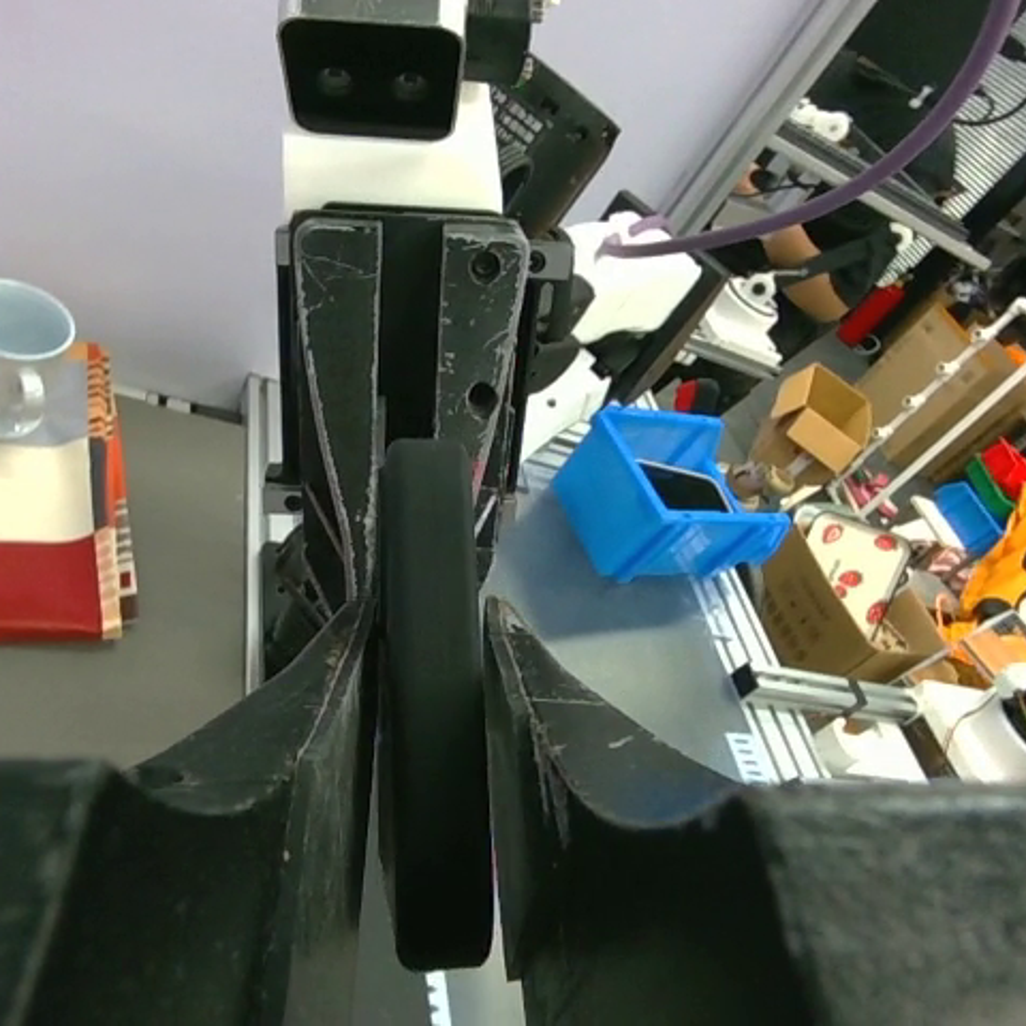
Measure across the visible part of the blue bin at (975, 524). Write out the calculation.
True size ≈ 24.0 cm
Edge pixels: (947, 485), (990, 548)
Size in the image = √((990 - 947)² + (548 - 485)²) = 76 px
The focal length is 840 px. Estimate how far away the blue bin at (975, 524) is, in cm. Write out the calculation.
Distance from the camera = focal length × true size / size in the image = 840 × 24.0 / 76 = 265.3 cm
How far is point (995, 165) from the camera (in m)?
4.10
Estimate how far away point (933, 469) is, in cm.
333.2
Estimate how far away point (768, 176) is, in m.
0.91
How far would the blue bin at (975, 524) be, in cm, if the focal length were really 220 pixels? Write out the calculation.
Distance from the camera = focal length × true size / size in the image = 220 × 24.0 / 76 = 69.5 cm
